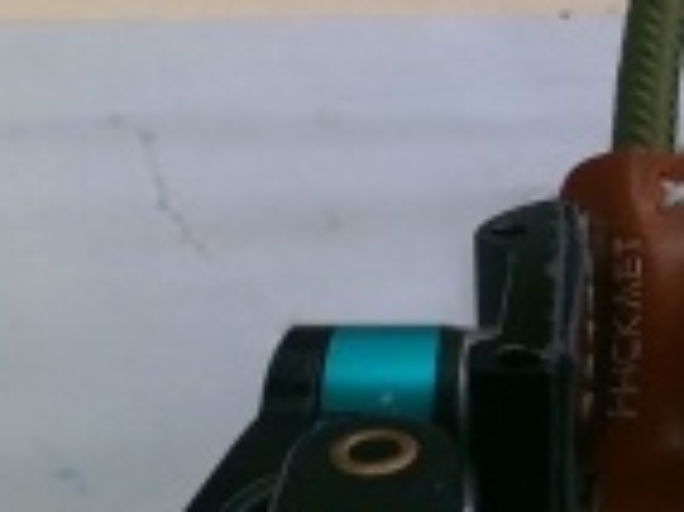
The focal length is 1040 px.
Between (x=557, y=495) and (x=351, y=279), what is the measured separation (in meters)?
0.199

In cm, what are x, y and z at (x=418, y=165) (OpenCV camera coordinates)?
(2.2, -2.6, 29.4)

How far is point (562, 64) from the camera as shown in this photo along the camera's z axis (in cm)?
32.7

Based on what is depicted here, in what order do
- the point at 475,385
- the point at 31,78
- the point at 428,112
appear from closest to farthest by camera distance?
1. the point at 475,385
2. the point at 31,78
3. the point at 428,112

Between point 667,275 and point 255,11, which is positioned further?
point 255,11

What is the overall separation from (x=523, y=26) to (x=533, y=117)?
35 mm

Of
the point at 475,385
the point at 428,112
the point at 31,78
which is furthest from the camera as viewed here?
the point at 428,112

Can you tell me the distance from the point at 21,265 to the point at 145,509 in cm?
6.2

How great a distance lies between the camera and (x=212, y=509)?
0.075 meters

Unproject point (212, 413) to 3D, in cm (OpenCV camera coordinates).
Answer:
(-2.8, 3.6, 25.0)

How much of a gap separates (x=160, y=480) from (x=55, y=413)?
0.087ft

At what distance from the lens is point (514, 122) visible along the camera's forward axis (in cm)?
31.1

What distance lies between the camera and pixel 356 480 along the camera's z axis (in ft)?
0.221

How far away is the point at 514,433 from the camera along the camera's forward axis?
7.4cm

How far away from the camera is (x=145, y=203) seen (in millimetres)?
267

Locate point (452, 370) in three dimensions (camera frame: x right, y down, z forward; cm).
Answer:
(0.9, 0.9, 8.2)

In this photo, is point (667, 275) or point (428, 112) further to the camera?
point (428, 112)

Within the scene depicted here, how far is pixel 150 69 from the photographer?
0.284m

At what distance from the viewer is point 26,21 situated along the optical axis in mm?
280

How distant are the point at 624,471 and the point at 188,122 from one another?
20.7 centimetres

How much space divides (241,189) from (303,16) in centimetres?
6.2

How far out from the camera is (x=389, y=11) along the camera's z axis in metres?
0.337
